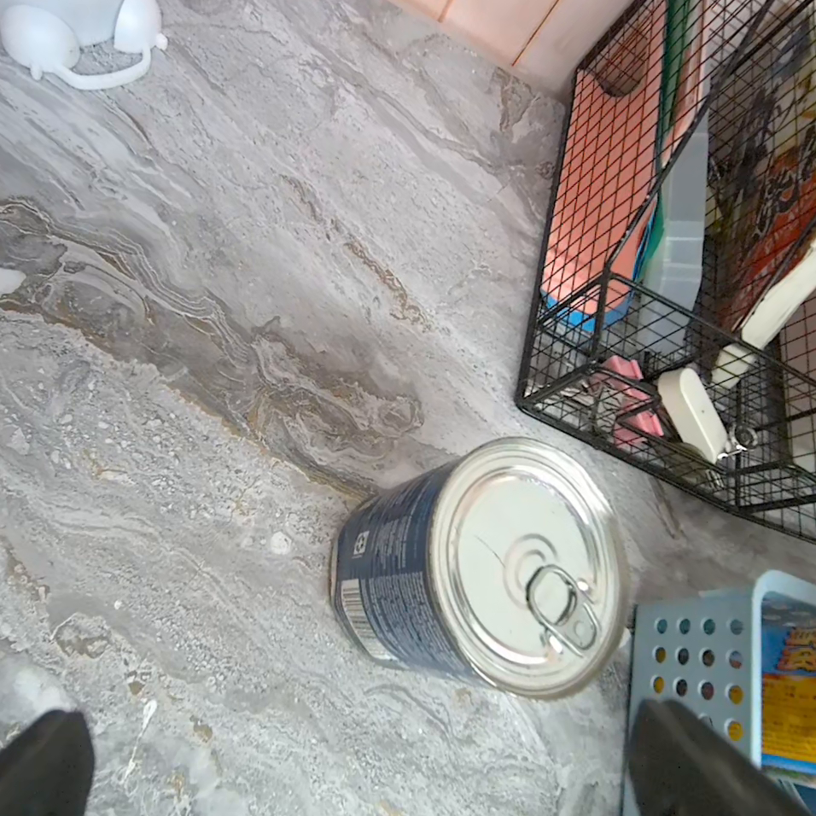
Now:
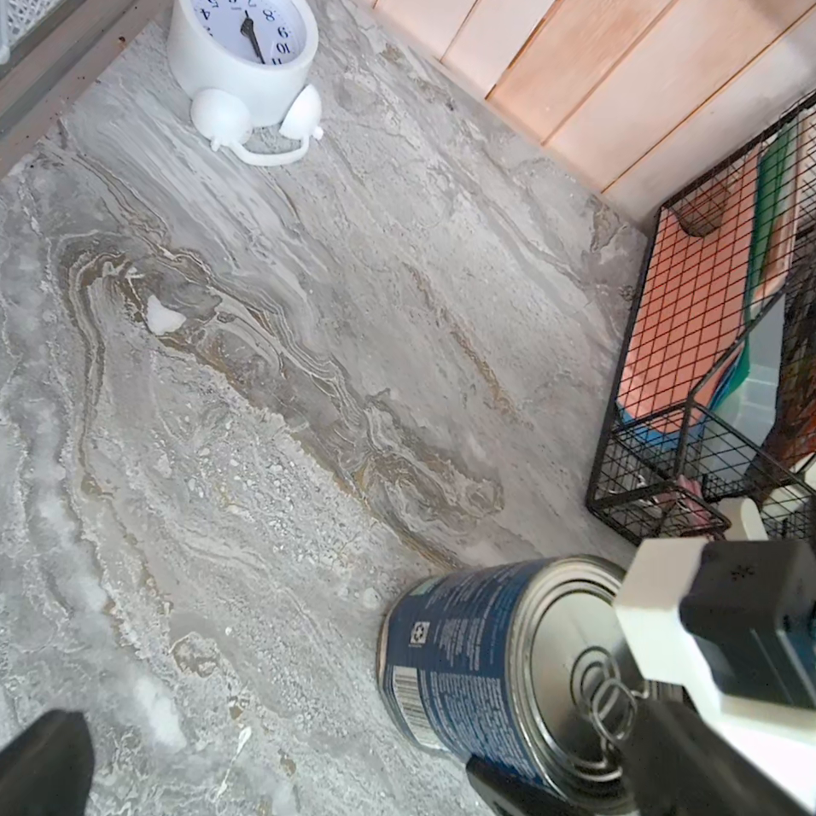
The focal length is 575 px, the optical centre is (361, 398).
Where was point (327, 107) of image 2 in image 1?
[170, 10]
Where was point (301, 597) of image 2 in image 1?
[199, 555]
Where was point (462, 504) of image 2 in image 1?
[375, 426]
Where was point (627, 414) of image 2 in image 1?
[551, 299]
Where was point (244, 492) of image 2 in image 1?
[119, 454]
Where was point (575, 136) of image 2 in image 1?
[472, 3]
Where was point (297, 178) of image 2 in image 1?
[143, 98]
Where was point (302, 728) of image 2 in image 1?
[215, 690]
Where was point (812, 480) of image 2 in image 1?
[751, 337]
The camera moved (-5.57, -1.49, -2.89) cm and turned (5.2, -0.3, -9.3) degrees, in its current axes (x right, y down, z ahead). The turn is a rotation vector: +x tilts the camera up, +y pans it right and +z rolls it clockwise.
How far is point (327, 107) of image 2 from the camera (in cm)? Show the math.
In image 1: (170, 10)
Lens distortion: small, but non-square pixels can throw off triangulation
Depth by eye ≈ 39.9 cm
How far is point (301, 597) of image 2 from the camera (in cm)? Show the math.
In image 1: (199, 555)
Lens distortion: small, but non-square pixels can throw off triangulation
Depth by eye ≈ 29.1 cm
